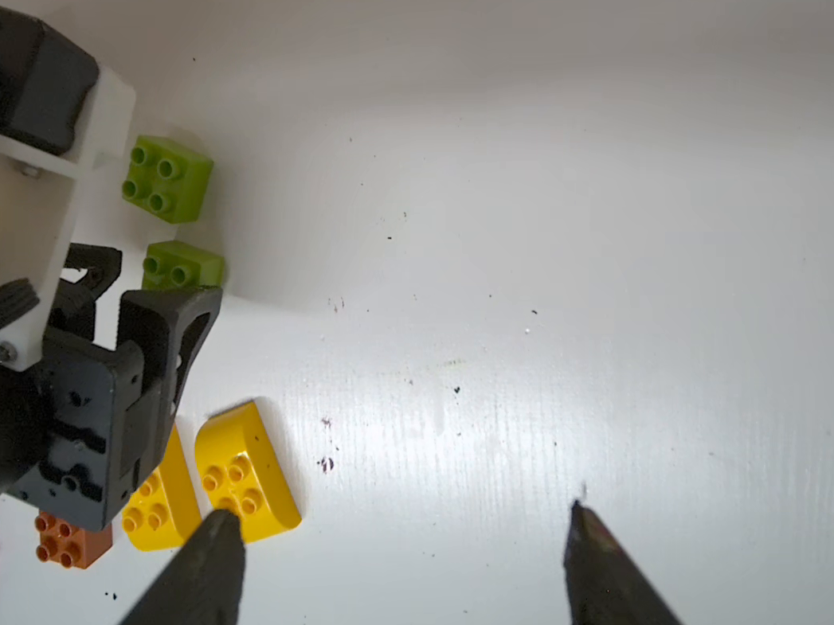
Find the depth of the brown plastic brick at pixel (74,547). A rough figure will do. Reply in plain English.
=> The depth is 297 mm.
Find the depth of the yellow plastic brick at pixel (244,481). A rough figure will do. Reply in plain English.
=> The depth is 264 mm.
Find the depth of the lime green brick at pixel (170,169). A rough figure will do. Reply in plain English.
=> The depth is 257 mm.
To aim at the lime green brick at pixel (170,169), where should the TCP go, across and up or down? A rough figure will do. Reply in plain English.
=> 108 mm to the left and 3 mm up, then it's aligned.
